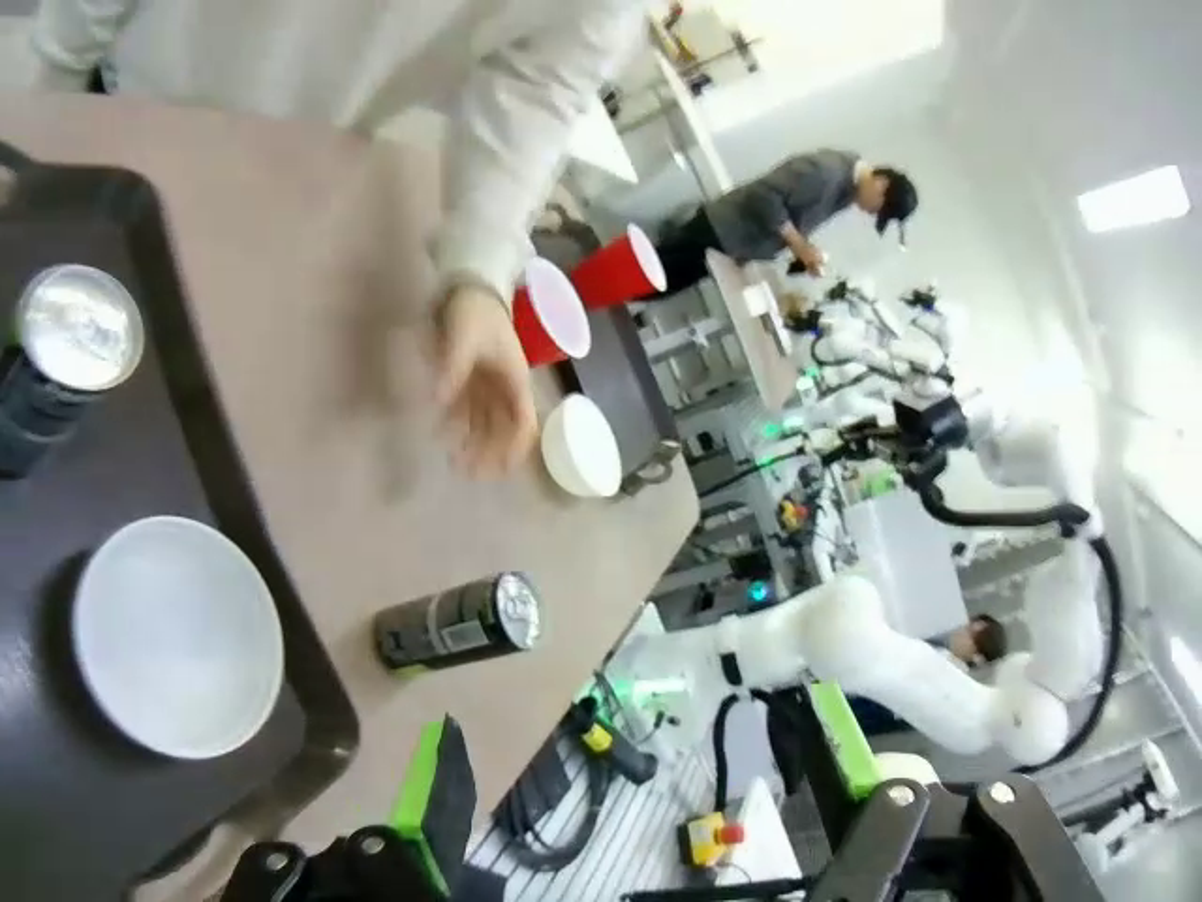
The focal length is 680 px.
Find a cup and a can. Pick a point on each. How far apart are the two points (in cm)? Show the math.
Cup: pixel (624, 271), depth ≈ 84.8 cm
Can: pixel (485, 619), depth ≈ 41.9 cm
Offset across the image ≈ 36.3 cm
Depth offset = 84.8 - 41.9 = 42.9 cm
Straight-line distance = √(offset across the image² + depth offset²) = √(36.3² + 42.9²) = 56.2 cm
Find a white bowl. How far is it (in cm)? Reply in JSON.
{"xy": [177, 637], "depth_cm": 31.3}
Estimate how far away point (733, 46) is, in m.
3.72
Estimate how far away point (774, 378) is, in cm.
242.2
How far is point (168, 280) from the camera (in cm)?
34.9
